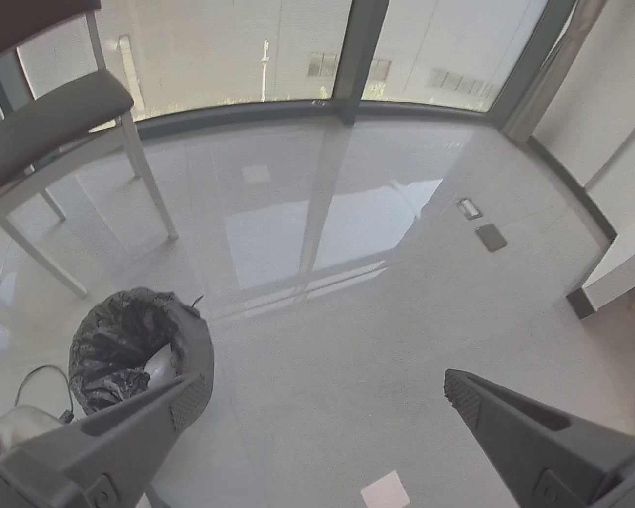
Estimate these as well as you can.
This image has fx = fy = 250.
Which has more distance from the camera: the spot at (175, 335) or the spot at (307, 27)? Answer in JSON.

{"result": "spot at (307, 27)"}

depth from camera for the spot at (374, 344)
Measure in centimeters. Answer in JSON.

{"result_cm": 65.3}

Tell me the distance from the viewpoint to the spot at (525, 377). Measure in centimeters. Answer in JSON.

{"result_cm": 63.9}

